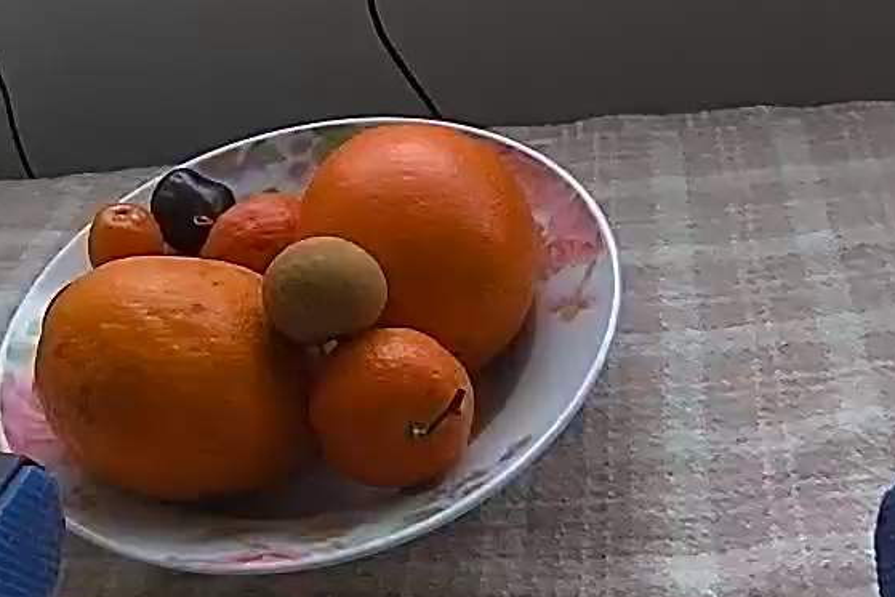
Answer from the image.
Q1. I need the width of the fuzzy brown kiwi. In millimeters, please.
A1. 28 mm

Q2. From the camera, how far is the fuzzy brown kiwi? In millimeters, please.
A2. 216 mm

